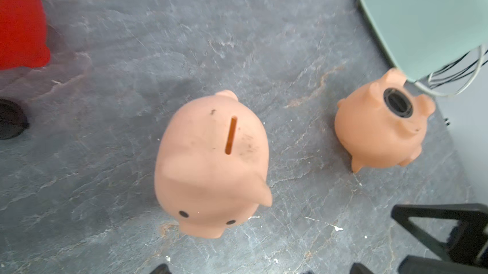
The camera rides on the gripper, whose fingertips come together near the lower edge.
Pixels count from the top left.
In this image, how far are the gripper's fingertips from the peach-tan piggy bank near 212,160? I need it in centimetres. A rough figure will do. Return JSON.
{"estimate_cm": 7}
